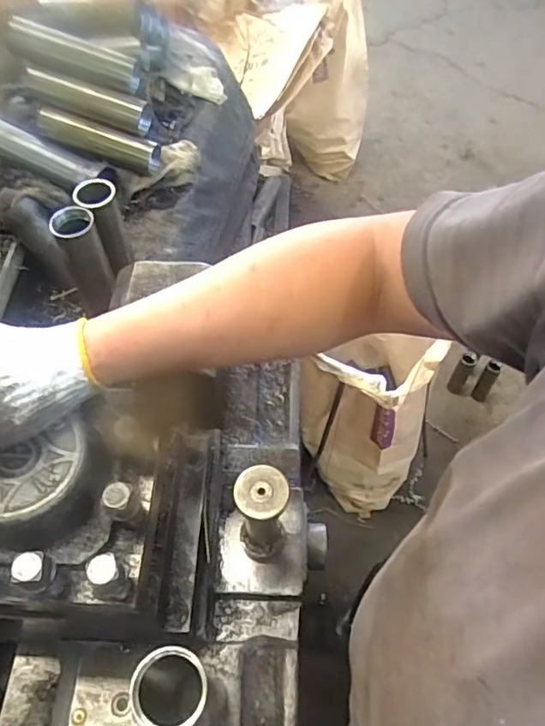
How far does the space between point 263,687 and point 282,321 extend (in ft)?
1.033

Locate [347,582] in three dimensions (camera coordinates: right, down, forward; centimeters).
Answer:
(18.2, 53.2, 135.9)

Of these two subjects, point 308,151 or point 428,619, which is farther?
point 308,151

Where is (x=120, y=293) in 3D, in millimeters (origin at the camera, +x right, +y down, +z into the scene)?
(-156, -72, 577)

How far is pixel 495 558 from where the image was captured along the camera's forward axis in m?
0.258

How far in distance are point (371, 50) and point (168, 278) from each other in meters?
1.674

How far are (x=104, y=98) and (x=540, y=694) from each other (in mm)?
771

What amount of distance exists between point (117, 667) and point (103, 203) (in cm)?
44.2

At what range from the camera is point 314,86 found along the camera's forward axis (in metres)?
1.827

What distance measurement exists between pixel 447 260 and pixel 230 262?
0.149m

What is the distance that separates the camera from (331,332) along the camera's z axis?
1.267ft

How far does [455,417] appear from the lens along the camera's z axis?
60.86 inches

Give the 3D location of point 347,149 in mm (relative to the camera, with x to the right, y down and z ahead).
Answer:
(275, -785, 2061)

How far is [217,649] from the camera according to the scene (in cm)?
47.7

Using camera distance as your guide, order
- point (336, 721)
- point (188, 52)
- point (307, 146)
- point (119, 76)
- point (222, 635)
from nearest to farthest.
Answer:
point (222, 635)
point (119, 76)
point (188, 52)
point (336, 721)
point (307, 146)

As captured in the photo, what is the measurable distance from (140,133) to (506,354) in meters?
0.605

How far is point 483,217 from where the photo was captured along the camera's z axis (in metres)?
0.300

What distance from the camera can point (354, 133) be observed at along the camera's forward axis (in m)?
2.033

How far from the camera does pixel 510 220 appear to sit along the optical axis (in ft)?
0.945

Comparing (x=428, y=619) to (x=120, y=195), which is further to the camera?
(x=120, y=195)

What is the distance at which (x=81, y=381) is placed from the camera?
0.337 metres

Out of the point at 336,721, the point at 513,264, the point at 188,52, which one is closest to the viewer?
the point at 513,264

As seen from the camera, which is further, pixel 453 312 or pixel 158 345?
pixel 158 345
